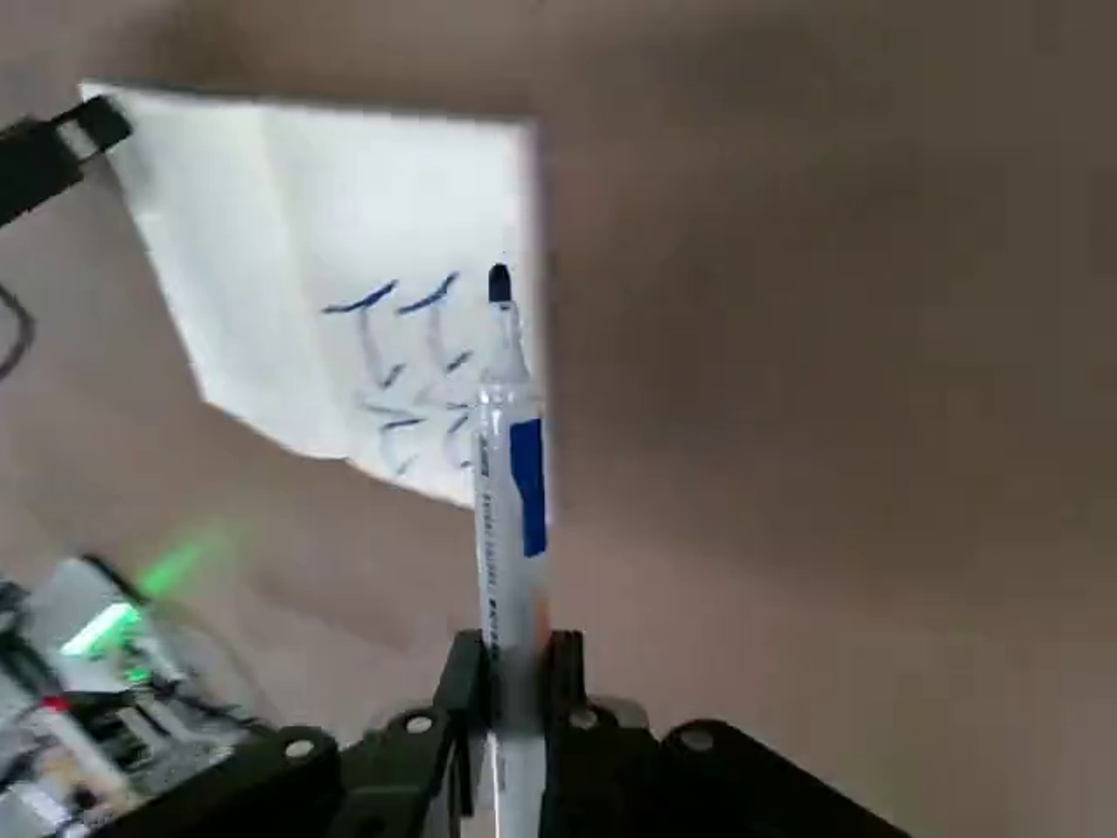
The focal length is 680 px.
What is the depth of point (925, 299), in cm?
21.9
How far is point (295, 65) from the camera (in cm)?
29.7
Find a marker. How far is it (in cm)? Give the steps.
Location: (510, 510)
Edge pixels: (478, 551), (546, 549)
Size in pixels = √((546 − 478)² + (551 − 549)²) = 68 px
Physical size ≈ 1.4 cm
Depth = focal length × physical size ÷ size in pixels = 680 × 1.4 ÷ 68 = 14.0 cm
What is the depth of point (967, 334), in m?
0.219
